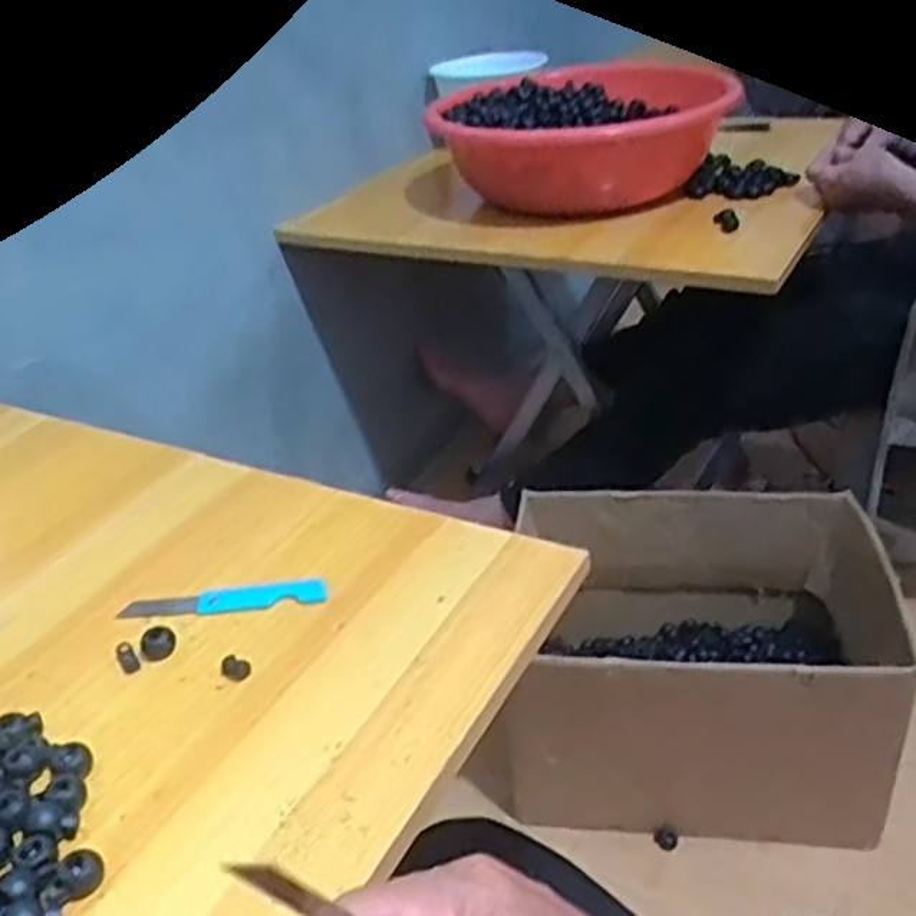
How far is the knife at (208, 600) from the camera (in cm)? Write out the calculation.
Edges: (118, 612), (328, 589)
Actual span across the line of sight ≈ 12.0 cm
Span in pixels = √((328 − 118)² + (612 − 589)²) = 211 px
Focal length ≈ 900 px
Distance from the camera = focal length × actual span / span in pixels = 900 × 12.0 / 211 = 51.2 cm
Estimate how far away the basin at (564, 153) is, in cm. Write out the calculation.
Edges: (425, 125), (744, 93)
Actual span across the line of sight ≈ 39.1 cm
Span in pixels = √((744 − 425)² + (125 − 93)²) = 321 px
Distance from the camera = focal length × actual span / span in pixels = 900 × 39.1 / 321 = 109.6 cm
